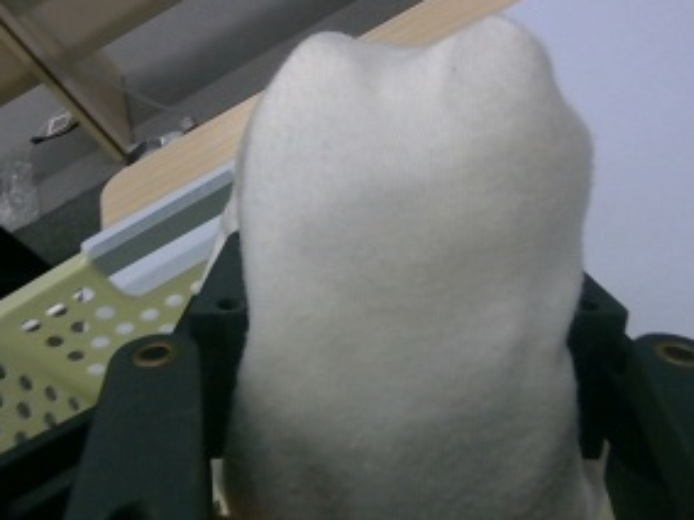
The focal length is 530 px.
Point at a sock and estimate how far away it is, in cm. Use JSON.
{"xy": [409, 289], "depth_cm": 6.8}
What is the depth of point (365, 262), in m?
0.068
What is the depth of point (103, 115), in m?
1.672
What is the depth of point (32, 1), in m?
1.365
